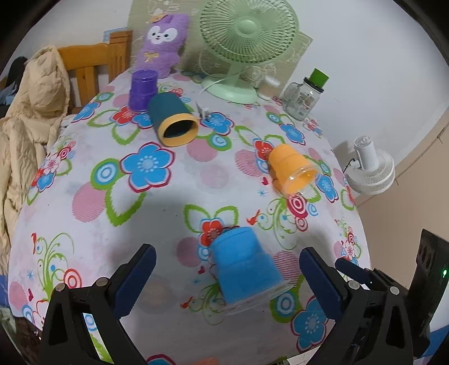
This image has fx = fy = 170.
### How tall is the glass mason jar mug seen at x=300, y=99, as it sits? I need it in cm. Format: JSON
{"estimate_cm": 16.3}

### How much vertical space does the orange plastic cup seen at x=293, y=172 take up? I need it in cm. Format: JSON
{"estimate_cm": 7.0}

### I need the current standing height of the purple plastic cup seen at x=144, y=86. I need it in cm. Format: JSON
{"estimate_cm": 7.8}

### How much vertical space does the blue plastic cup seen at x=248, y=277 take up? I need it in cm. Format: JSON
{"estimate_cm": 7.2}

